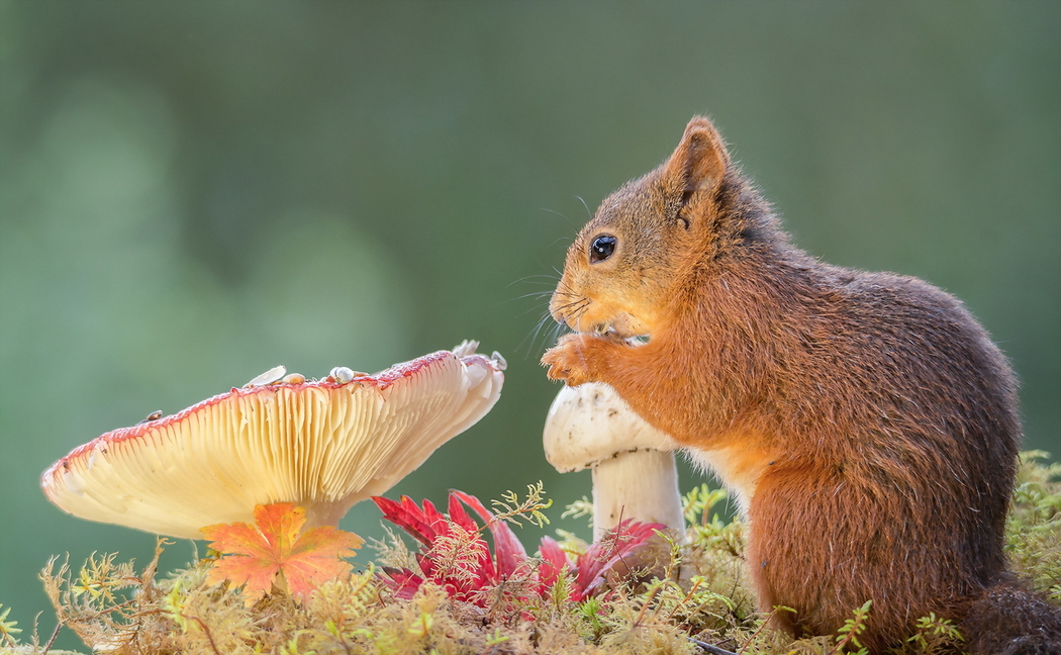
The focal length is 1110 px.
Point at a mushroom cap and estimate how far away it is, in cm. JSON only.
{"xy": [277, 447], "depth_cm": 27.4}
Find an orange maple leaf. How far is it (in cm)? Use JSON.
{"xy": [278, 551], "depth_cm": 27.0}
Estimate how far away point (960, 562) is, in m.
0.274
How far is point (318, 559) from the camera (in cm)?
27.1
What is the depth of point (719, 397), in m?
0.304
